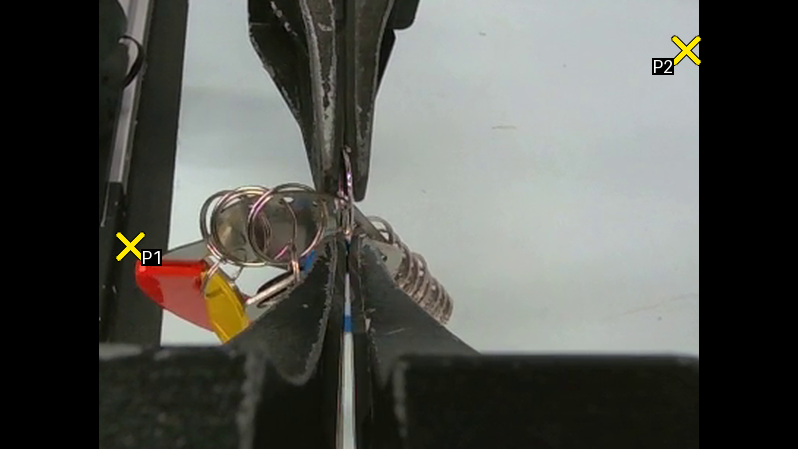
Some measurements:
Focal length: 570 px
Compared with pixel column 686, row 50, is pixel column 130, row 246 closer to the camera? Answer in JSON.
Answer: {"result": true}
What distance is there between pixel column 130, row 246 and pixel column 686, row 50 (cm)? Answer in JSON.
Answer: {"result_cm": 67.4}
